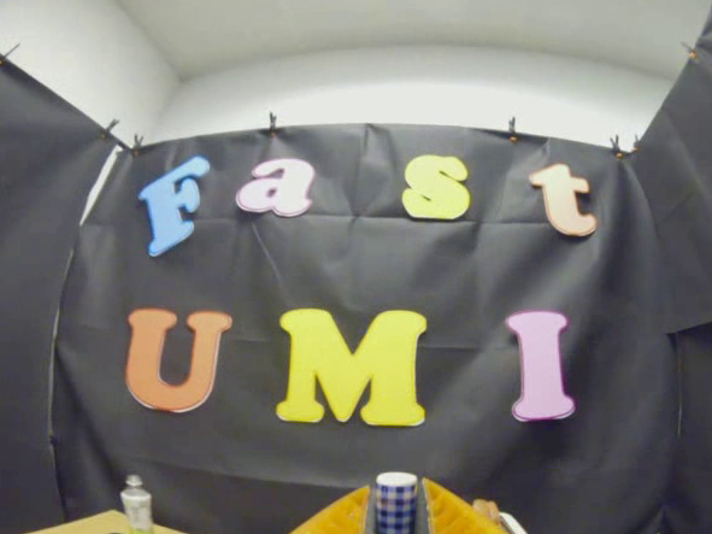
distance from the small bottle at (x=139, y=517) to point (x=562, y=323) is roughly 42.9 inches
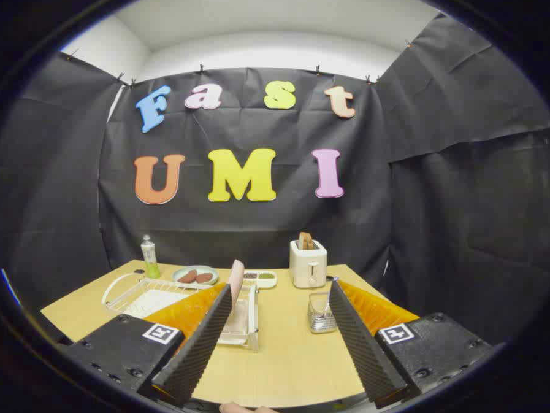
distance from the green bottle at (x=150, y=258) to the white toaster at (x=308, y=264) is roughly 25.7 inches
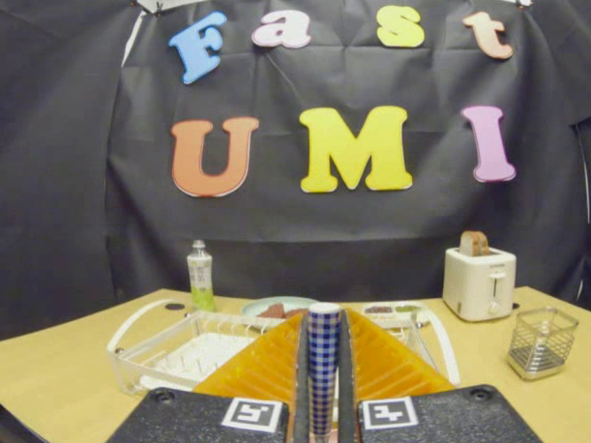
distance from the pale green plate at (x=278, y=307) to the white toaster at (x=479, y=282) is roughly 18.0 inches
